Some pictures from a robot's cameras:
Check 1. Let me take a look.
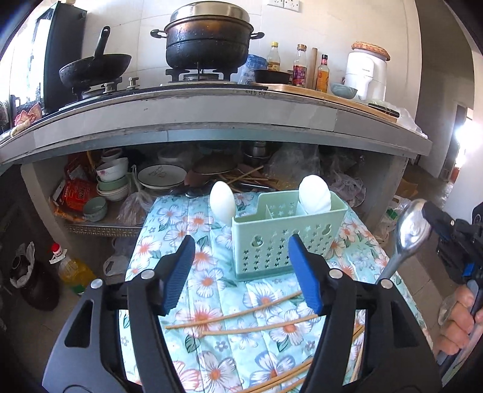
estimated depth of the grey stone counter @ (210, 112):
32.4 cm
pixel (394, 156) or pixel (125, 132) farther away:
pixel (394, 156)
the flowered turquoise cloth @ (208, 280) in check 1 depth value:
29.3 cm
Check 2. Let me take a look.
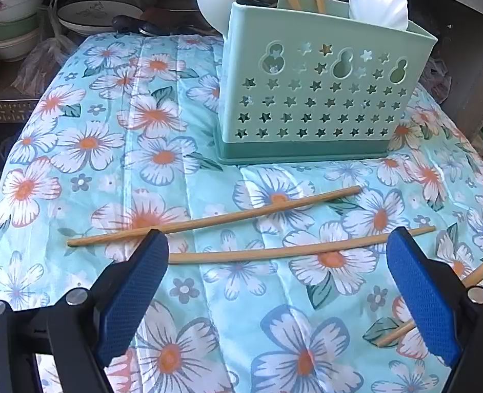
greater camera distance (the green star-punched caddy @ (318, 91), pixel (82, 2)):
pixel (82, 2)
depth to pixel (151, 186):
24.2 cm
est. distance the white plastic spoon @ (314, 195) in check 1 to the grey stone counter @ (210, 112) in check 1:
23.6 cm
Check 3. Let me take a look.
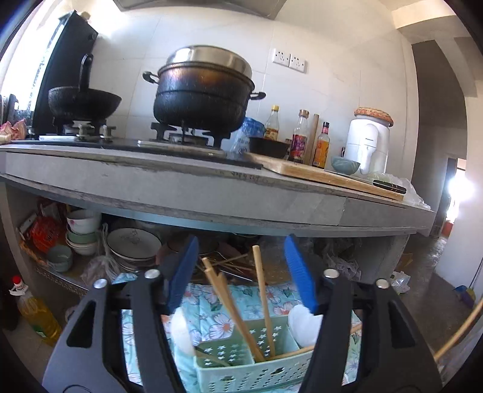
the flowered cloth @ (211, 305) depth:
33.2 cm
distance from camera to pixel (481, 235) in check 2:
25.7 cm
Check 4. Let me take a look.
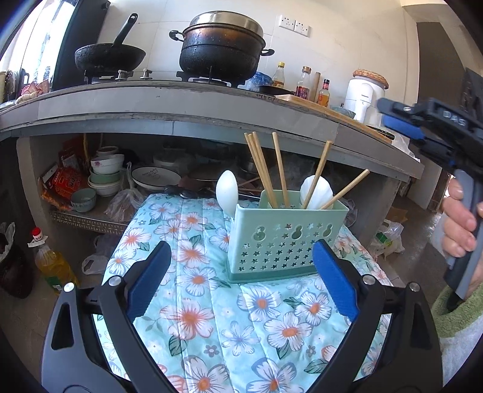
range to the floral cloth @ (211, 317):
20.8 cm
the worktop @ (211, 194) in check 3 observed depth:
25.8 cm
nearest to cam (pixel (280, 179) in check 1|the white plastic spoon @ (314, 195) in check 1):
the white plastic spoon @ (314, 195) in check 1
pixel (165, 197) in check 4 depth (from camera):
45.7 cm
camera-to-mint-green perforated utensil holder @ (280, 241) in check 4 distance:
26.1 cm
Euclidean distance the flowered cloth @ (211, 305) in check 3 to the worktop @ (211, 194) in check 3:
24.7 cm
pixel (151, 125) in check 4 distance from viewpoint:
36.1 cm
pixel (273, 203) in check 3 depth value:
27.8 cm
